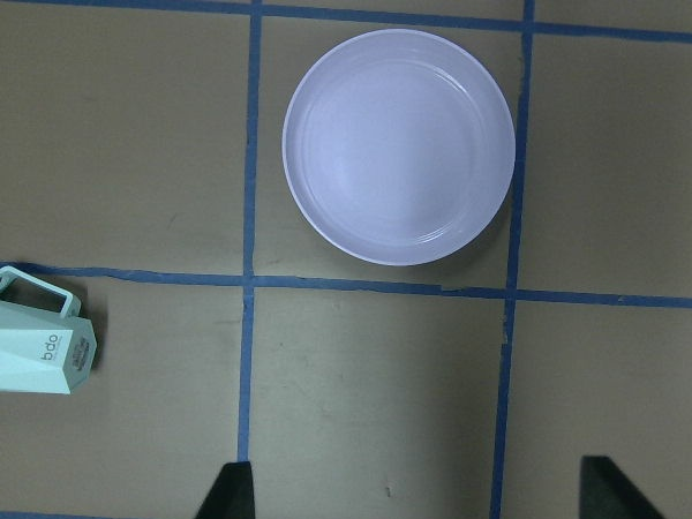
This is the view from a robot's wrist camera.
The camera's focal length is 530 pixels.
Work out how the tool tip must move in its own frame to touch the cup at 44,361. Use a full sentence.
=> The gripper should go 28.0 cm left, 4.0 cm down and 26.7 cm forward.
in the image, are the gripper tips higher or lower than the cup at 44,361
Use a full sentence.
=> In the image, the gripper tips appear lower than the cup at 44,361.
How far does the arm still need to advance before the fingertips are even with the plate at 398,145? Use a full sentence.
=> Looking down the gripper's axis, the fingertips are behind the plate at 398,145 by 33.7 cm.
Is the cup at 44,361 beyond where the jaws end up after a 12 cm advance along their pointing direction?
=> yes
